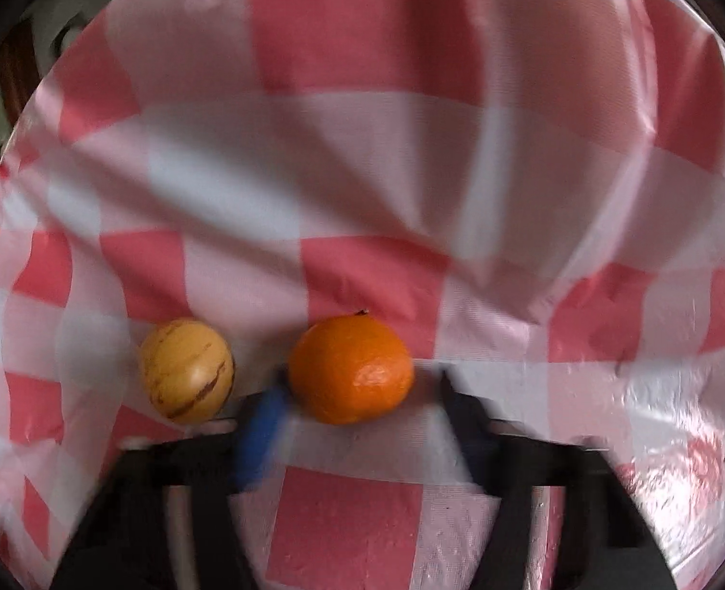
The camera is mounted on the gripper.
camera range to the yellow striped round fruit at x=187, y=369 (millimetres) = 98
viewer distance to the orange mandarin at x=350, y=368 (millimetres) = 93
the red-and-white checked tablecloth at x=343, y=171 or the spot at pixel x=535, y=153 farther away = red-and-white checked tablecloth at x=343, y=171
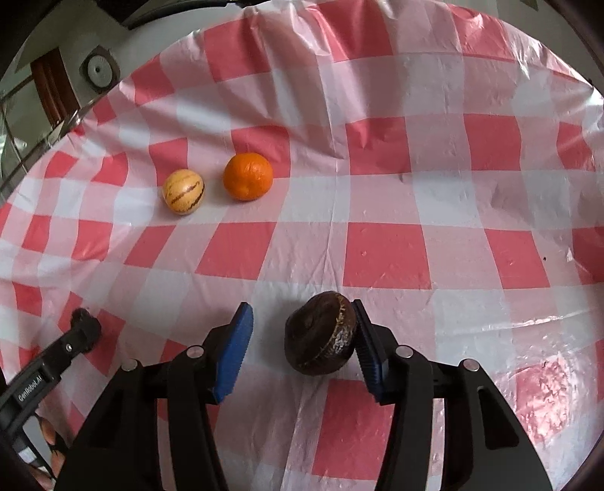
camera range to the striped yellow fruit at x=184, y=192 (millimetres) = 196
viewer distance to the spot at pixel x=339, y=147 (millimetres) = 196
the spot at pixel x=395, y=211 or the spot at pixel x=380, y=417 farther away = spot at pixel x=395, y=211
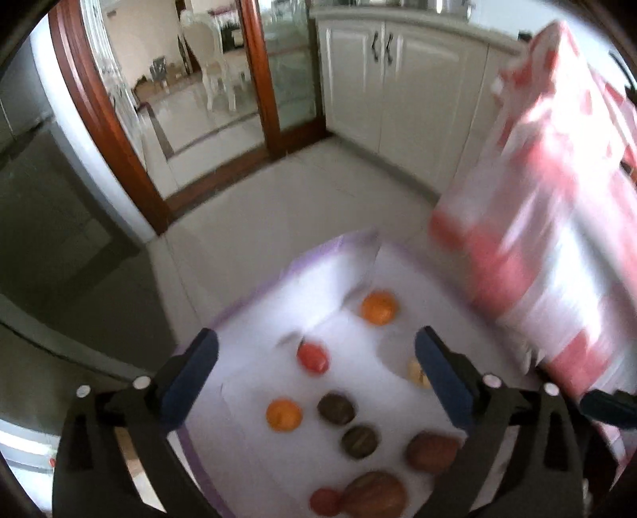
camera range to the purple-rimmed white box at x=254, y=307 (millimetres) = 207
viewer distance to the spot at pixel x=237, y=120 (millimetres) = 1660
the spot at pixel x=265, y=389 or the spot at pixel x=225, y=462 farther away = spot at pixel x=265, y=389
